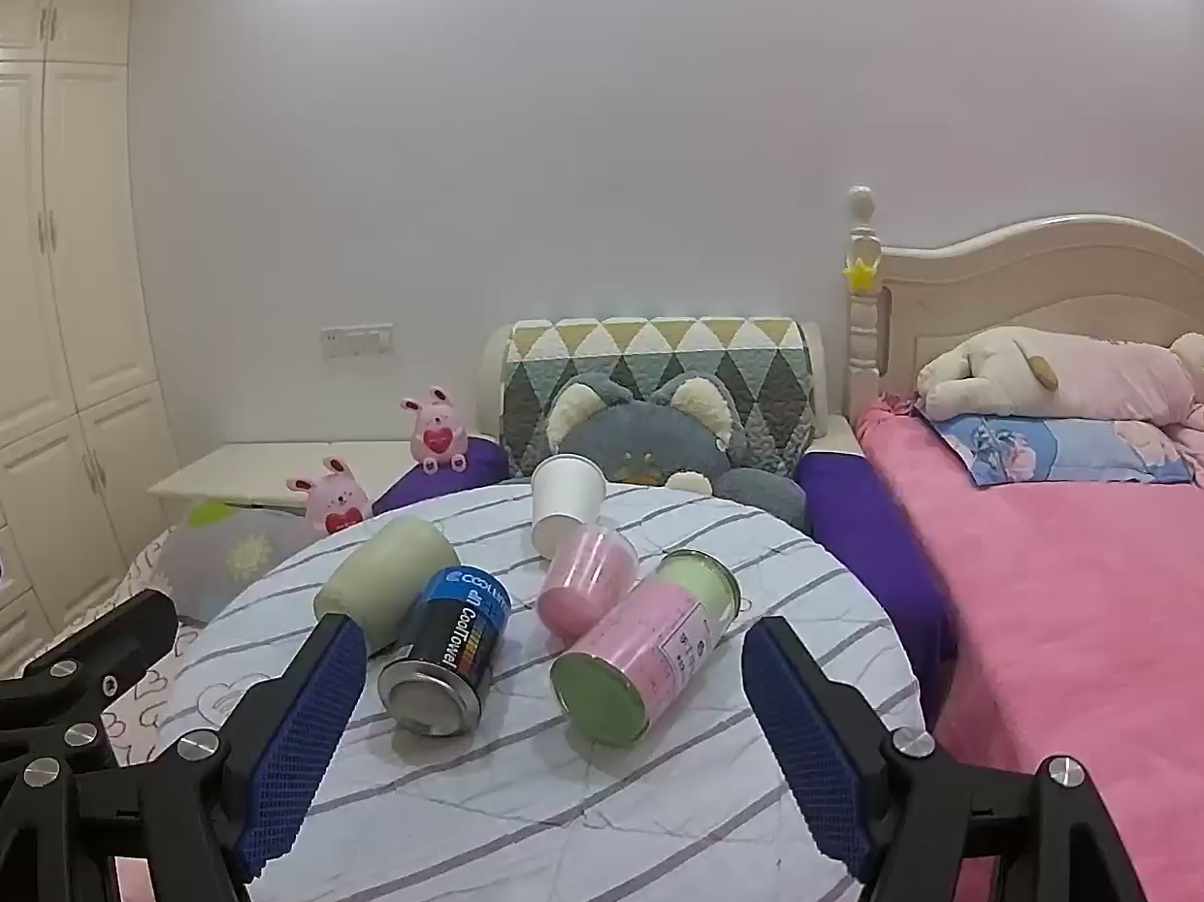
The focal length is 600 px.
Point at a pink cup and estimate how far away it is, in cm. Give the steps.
Location: (591, 573)
Endpoints: (546, 626), (620, 535)
Span in the image = √((620 − 546)² + (626 − 535)²) = 117 px
Physical span ≈ 8.4 cm
Distance = focal length × physical span / span in the image = 600 × 8.4 / 117 = 43.1 cm
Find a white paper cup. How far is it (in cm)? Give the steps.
Location: (569, 485)
Endpoints: (531, 505), (601, 506)
Span in the image = √((601 − 531)² + (506 − 505)²) = 70 px
Physical span ≈ 6.3 cm
Distance = focal length × physical span / span in the image = 600 × 6.3 / 70 = 54.0 cm
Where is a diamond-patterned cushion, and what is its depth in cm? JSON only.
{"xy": [758, 359], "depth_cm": 116.4}
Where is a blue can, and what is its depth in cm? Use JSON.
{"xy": [435, 687], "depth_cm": 32.1}
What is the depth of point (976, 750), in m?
0.485
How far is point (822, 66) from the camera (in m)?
0.994
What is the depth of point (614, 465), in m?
1.086
